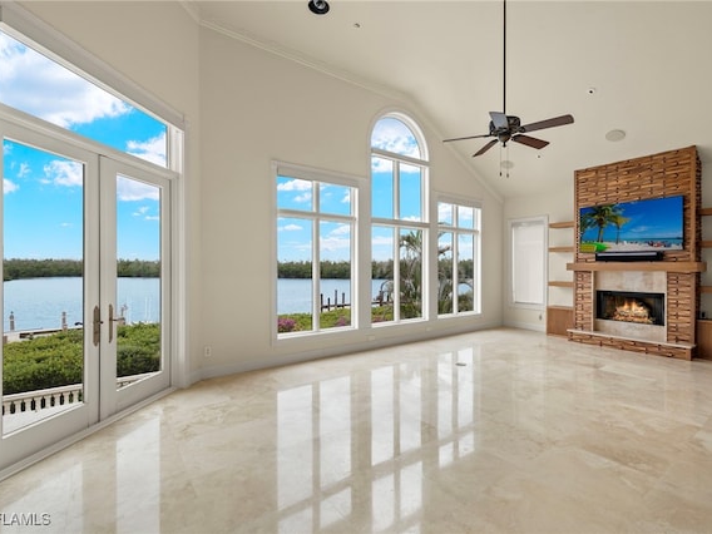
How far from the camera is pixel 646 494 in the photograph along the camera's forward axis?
7.86 ft

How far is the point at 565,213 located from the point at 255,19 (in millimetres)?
7010

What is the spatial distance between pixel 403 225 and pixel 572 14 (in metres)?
3.97

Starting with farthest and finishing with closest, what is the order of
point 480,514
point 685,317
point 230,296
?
point 685,317
point 230,296
point 480,514

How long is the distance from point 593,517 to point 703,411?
274 centimetres

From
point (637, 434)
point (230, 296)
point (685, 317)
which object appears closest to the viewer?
point (637, 434)

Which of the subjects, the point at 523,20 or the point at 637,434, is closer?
the point at 637,434

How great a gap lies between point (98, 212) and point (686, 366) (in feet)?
26.2

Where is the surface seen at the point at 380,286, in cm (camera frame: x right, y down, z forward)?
(47, 37, 705)

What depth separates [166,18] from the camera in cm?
418

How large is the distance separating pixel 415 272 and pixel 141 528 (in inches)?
244

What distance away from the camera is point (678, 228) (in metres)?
6.15

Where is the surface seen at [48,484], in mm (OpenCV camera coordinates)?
(-2105, 1490, 2601)

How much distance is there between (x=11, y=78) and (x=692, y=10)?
6783 mm

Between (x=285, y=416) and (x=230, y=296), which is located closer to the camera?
(x=285, y=416)

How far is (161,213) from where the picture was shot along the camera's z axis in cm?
438

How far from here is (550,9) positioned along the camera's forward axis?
4634 millimetres

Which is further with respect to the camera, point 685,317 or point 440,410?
point 685,317

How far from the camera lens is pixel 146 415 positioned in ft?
12.4

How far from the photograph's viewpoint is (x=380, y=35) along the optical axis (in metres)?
5.38

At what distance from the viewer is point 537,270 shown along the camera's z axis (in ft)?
28.3

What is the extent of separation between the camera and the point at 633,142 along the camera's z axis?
636 cm

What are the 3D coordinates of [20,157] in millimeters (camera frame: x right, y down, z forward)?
(-2559, -837, 2907)
